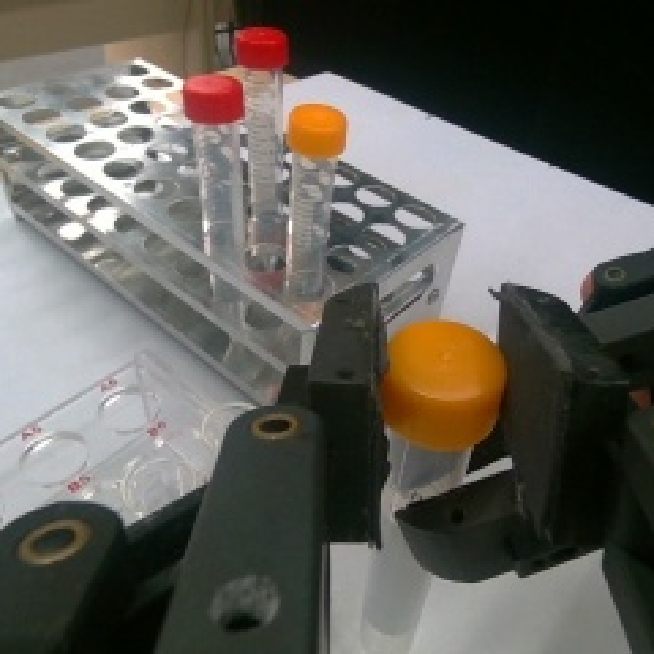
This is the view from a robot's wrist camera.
breadth of the red cap at pixel <211, 91> (mm): 19
estimated depth of the red cap at pixel <211, 91> (mm): 199
